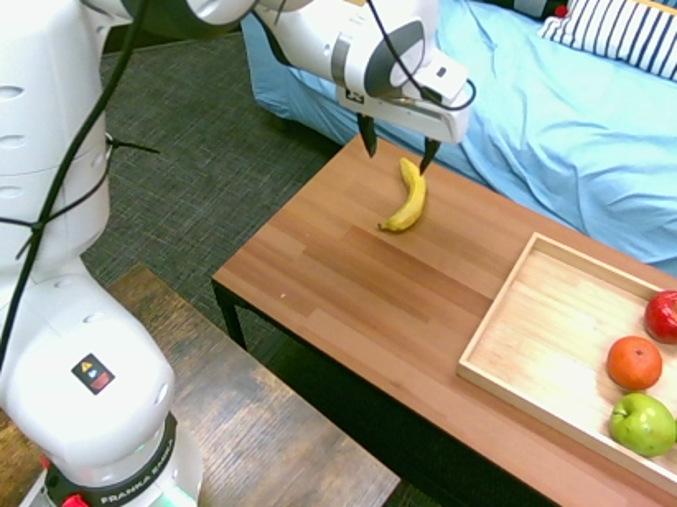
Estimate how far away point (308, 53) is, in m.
0.79
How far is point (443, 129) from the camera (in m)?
0.93
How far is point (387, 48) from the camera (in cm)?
75.1
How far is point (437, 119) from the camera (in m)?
0.93
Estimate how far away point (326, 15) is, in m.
0.78
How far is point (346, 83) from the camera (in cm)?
78.2
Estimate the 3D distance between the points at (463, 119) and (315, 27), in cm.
25.8
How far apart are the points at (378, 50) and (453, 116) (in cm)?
19.3
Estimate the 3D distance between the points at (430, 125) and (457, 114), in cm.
5.8
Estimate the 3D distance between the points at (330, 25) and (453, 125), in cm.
24.1
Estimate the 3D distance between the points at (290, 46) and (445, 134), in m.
0.27
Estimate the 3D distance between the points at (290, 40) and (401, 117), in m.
0.24
